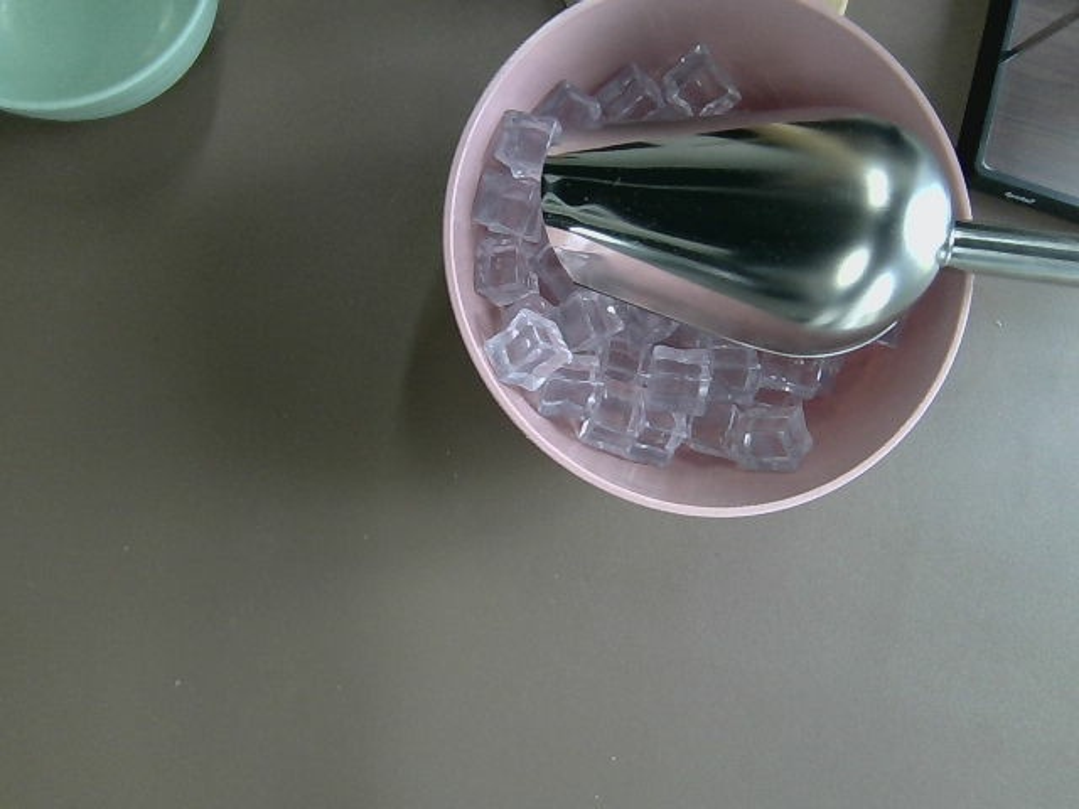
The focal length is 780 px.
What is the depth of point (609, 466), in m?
0.310
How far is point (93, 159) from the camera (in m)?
0.351
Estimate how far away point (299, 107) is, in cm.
36.3
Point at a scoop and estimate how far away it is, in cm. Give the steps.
Pixel: (788, 235)
Endpoints: (803, 112), (817, 354)
Size in pixels = √((817 − 803)² + (354 − 112)²) = 242 px
Actual size ≈ 8.9 cm
Depth = focal length × actual size ÷ size in pixels = 780 × 8.9 ÷ 242 = 28.7 cm
